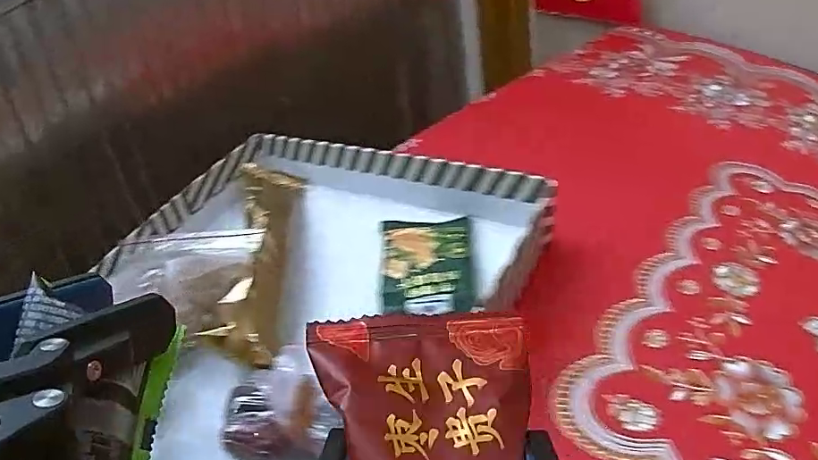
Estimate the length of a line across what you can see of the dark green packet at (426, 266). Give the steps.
True size: about 4.7 cm
Endpoints: (382, 269), (472, 264)
Size in pixels = sqrt((472 - 382)^2 + (269 - 264)^2) = 90 px
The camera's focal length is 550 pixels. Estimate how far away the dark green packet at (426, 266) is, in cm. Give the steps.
Depth = focal length * true size / size in pixels = 550 * 4.7 / 90 = 28.7 cm
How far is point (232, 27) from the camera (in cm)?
46.4
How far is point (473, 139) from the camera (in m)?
0.41
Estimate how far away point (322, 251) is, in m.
0.32
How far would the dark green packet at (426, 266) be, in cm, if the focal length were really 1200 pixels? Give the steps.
Depth = focal length * true size / size in pixels = 1200 * 4.7 / 90 = 62.7 cm
